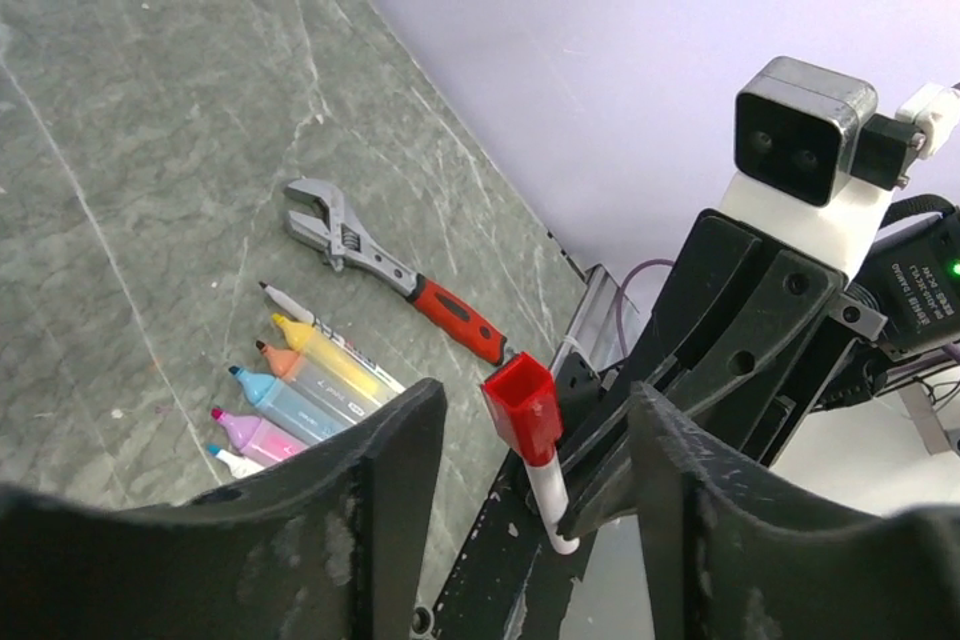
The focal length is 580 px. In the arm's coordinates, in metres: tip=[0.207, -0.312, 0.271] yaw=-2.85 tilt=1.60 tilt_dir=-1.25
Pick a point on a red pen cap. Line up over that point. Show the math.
Red pen cap: pixel (520, 392)
Going straight down, the gripper lands at: (158, 587)
Error right in the image ≈ -0.014 m (as if seen from straight overhead; perspective puts the point's pixel right of the landing spot)
Error up in the image ≈ -0.012 m (as if seen from straight overhead; perspective puts the point's pixel above the landing spot)
Image right, in the arm's axes = (cos(yaw), sin(yaw)) = (cos(-2.85), sin(-2.85)) = (-0.958, -0.287)
Image up, in the arm's axes = (-sin(yaw), cos(yaw)) = (0.287, -0.958)
Move = error right · image right + error up · image up = -0.014 · (-0.958, -0.287) + (-0.012) · (0.287, -0.958) = (0.010, 0.016) m
New position = tip + move = (0.207, -0.312) + (0.010, 0.016) = (0.217, -0.296) m
Length of the move = √(0.010² + 0.016²) = 0.019 m
Lined up already (within 0.02 m)? 0.019 < 0.02, so yes
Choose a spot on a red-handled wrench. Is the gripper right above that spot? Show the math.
Red-handled wrench: pixel (331, 230)
Going straight down, the gripper lands at: (158, 587)
Error right in the image ≈ 0.002 m
Error up in the image ≈ 0.252 m
Image right, in the arm's axes = (cos(yaw), sin(yaw)) = (cos(-2.85), sin(-2.85)) = (-0.958, -0.287)
Image up, in the arm's axes = (-sin(yaw), cos(yaw)) = (0.287, -0.958)
Move = error right · image right + error up · image up = 0.002 · (-0.958, -0.287) + 0.252 · (0.287, -0.958) = (0.070, -0.242) m
New position = tip + move = (0.207, -0.312) + (0.070, -0.242) = (0.277, -0.554) m
Length of the move = √(0.070² + (-0.242)²) = 0.252 m
Lined up (within 0.02 m)? 0.252 ≥ 0.02, so no
